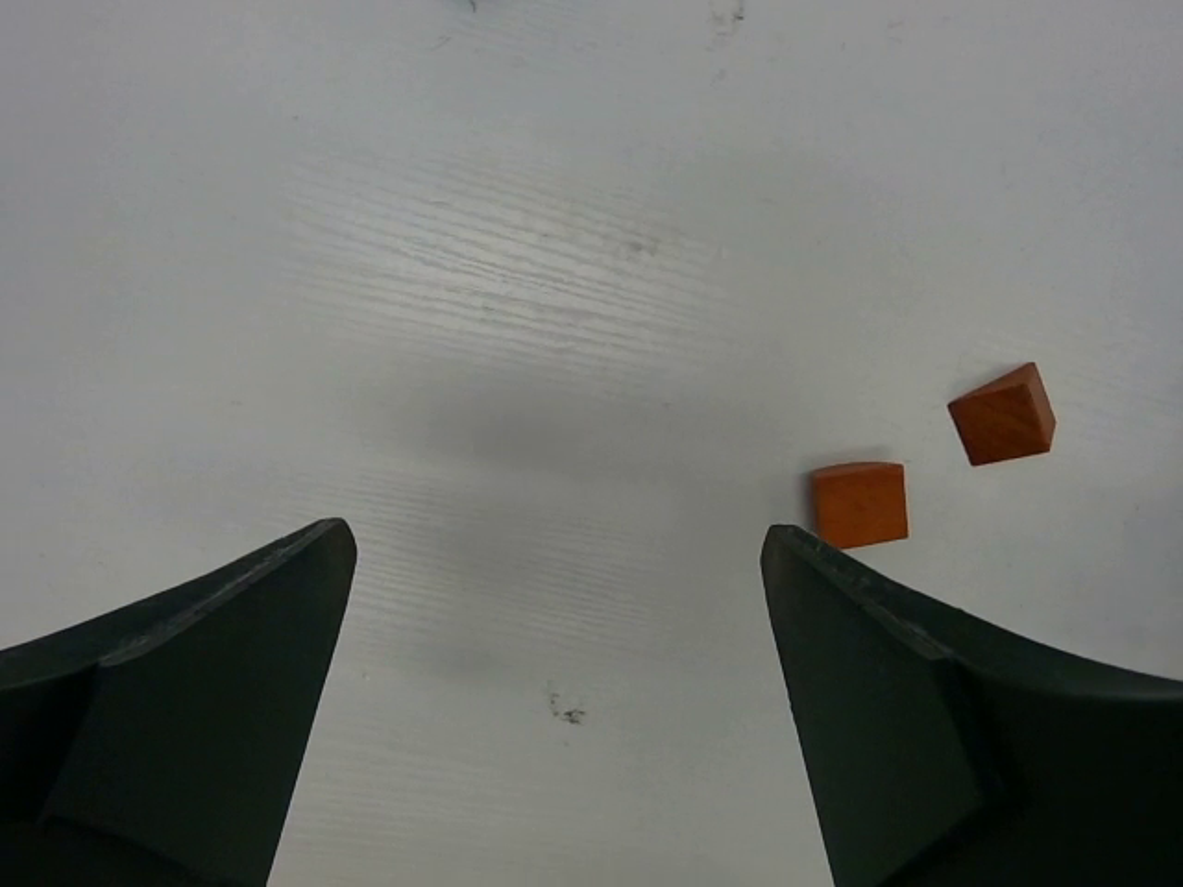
is the orange-red block at (860, 503) thinner than 7.3cm across
True or false? Answer: true
What's the distance between the darker reddish-brown block at (1002, 413) and the orange-red block at (860, 503), in cm? Answer in a sentence. Answer: They're about 6.8cm apart.
